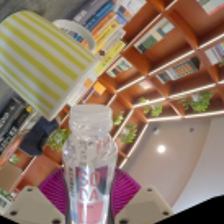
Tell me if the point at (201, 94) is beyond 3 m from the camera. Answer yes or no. No
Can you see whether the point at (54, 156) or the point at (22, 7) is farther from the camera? The point at (54, 156)
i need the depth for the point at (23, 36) About 0.09 m
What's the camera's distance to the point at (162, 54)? About 1.59 m
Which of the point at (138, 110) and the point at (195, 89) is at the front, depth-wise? The point at (195, 89)
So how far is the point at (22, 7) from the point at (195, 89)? About 1.72 m
